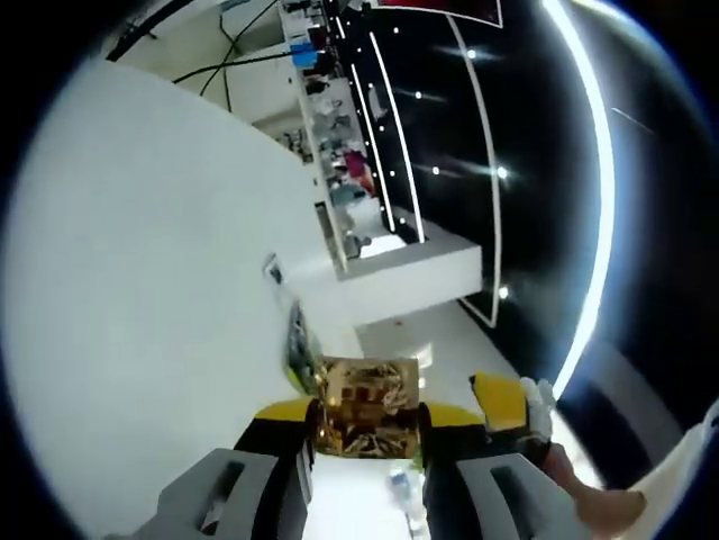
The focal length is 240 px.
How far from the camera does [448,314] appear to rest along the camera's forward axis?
3820 mm

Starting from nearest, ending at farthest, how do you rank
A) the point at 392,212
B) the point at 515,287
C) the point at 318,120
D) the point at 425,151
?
the point at 515,287, the point at 425,151, the point at 318,120, the point at 392,212

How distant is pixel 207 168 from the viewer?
0.158 m

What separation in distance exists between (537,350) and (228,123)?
3319 millimetres

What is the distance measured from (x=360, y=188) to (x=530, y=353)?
4043mm

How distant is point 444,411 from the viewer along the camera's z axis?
9.1cm

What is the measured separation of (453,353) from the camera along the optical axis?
314.4 cm

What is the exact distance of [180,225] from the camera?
0.119 m

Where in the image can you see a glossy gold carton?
(365, 407)

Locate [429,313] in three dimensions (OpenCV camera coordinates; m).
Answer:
(0.993, 0.328, 3.920)

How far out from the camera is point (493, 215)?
2.555 meters

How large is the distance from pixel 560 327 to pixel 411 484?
2331 mm

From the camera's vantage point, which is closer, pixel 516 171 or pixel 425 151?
pixel 516 171

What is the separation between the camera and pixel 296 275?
1.333 feet

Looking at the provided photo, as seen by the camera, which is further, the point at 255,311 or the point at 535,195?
the point at 535,195

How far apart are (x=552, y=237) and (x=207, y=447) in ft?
8.778

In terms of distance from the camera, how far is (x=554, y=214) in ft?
5.595

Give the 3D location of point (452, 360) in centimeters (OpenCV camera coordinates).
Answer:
(112.1, 91.7, 305.6)
